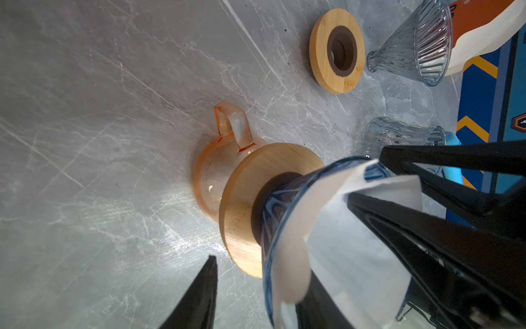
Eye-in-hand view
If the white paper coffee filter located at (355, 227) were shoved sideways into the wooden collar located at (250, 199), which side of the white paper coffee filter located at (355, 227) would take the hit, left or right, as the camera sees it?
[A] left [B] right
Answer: [A]
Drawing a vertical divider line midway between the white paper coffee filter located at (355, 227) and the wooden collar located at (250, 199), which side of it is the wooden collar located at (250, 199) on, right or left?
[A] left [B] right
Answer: [A]
